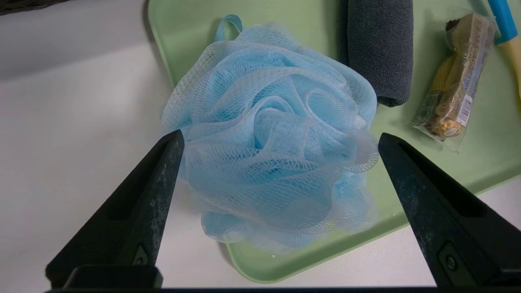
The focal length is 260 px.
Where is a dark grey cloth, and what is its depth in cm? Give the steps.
Location: (375, 45)
Endpoints: (339, 53), (412, 53)
Apparent size = 412 - 339 = 73 px
True size ≈ 6.3 cm
Distance from the camera = focal length * true size / apparent size = 260 * 6.3 / 73 = 22.4 cm
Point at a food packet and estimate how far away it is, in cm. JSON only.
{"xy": [442, 117], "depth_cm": 23.0}
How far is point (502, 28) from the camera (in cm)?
26.4
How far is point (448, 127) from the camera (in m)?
0.234
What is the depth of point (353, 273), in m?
0.245
